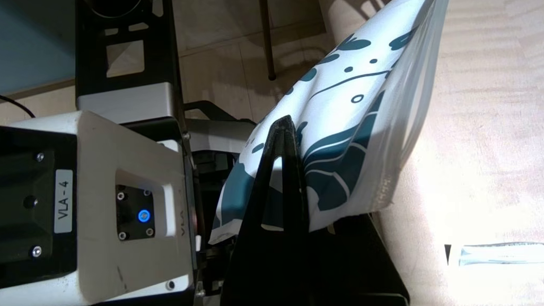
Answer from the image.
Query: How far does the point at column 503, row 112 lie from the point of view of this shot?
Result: 26.2 centimeters
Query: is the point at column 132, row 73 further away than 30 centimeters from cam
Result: Yes
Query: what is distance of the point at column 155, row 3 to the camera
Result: 53.1 centimeters
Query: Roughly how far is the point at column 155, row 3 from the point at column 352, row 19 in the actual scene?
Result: 36.6 centimeters
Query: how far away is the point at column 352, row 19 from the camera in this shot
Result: 29.9 centimeters
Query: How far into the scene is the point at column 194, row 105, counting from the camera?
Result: 89.6 centimeters
